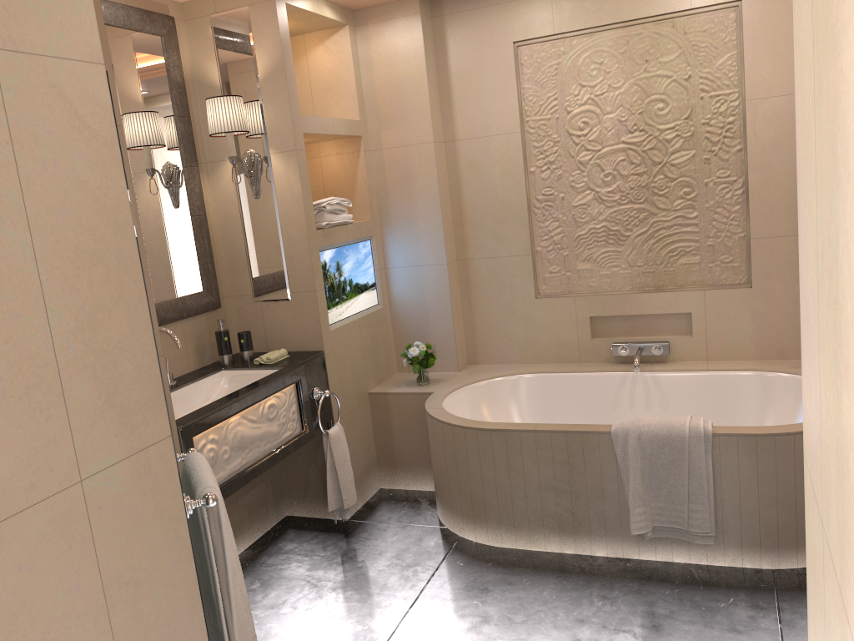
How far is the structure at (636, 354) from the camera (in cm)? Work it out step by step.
Edge pixels: (612, 354), (669, 353)
Real size ≈ 28.5 cm
Size in pixels = √((669 − 612)² + (354 − 353)²) = 57 px
Focal length ≈ 740 px
Depth = focal length × real size / size in pixels = 740 × 28.5 / 57 = 370.0 cm
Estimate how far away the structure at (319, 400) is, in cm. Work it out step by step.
Edge pixels: (314, 387), (327, 434)
Real size ≈ 22.2 cm
Size in pixels = √((327 − 314)² + (434 − 387)²) = 49 px
Depth = focal length × real size / size in pixels = 740 × 22.2 / 49 = 335.3 cm
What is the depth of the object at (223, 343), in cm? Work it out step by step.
Edge pixels: (219, 319), (227, 367)
Real size ≈ 22.0 cm
Size in pixels = √((227 − 219)² + (367 − 319)²) = 49 px
Depth = focal length × real size / size in pixels = 740 × 22.0 / 49 = 332.2 cm
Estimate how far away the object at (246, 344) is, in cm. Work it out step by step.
Edge pixels: (244, 330), (248, 361)
Real size ≈ 14.5 cm
Size in pixels = √((248 − 244)² + (361 − 330)²) = 31 px
Depth = focal length × real size / size in pixels = 740 × 14.5 / 31 = 346.1 cm
